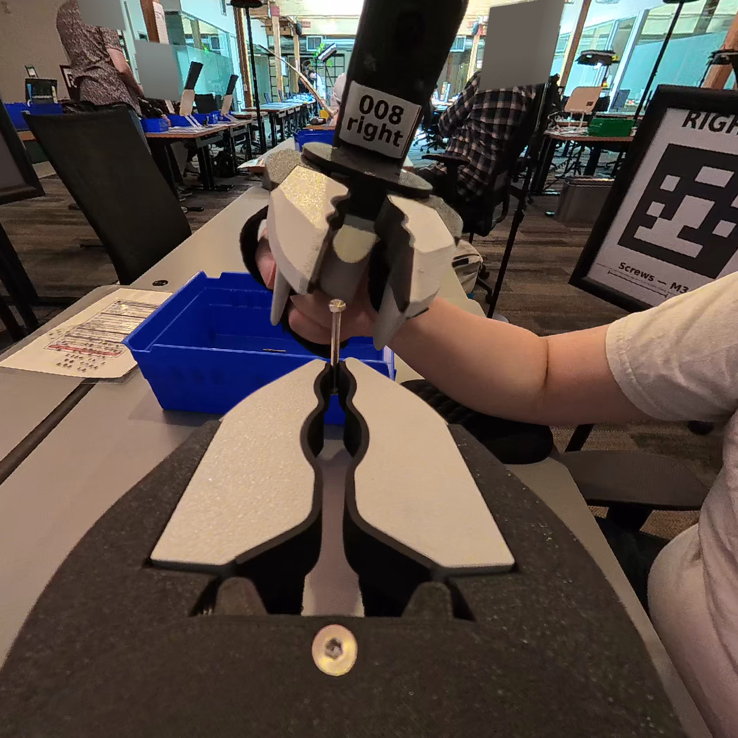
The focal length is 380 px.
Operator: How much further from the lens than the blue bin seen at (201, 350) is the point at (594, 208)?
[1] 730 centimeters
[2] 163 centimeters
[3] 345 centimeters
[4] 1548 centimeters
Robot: 3
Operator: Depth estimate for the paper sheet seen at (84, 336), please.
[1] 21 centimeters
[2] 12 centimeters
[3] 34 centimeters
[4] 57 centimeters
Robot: 4
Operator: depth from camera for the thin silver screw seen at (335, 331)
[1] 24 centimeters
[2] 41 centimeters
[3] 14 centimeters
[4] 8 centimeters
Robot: 3
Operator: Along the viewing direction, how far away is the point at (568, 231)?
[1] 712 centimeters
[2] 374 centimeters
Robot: 2
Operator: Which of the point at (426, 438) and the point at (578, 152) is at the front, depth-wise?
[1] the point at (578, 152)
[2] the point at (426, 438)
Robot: 2
